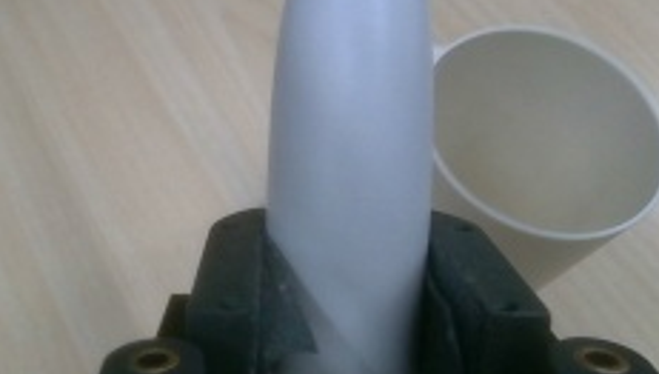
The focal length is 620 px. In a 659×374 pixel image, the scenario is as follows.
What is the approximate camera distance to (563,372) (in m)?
0.069

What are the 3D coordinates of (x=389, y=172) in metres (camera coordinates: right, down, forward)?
(0.008, -0.002, 0.086)

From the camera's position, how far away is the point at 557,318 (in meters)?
0.266

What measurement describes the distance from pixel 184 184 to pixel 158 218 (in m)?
0.020

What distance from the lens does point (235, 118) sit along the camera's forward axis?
0.292 meters

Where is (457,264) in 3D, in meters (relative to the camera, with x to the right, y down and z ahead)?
(0.017, 0.011, 0.087)

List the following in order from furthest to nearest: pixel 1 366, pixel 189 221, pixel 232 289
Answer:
pixel 189 221, pixel 1 366, pixel 232 289

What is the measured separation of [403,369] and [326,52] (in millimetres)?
47

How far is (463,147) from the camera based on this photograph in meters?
0.237

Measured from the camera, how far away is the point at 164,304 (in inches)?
9.60

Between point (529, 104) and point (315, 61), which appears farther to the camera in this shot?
point (529, 104)

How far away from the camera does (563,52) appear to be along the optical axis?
208 mm

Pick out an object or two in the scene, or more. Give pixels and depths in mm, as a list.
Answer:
- white electric toothbrush (349,161): 85 mm

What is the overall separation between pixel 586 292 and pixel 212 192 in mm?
168

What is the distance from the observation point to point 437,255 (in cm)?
9.2

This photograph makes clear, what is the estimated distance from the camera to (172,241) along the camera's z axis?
0.845 feet

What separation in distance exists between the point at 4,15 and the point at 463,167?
236mm

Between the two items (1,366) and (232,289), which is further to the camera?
(1,366)
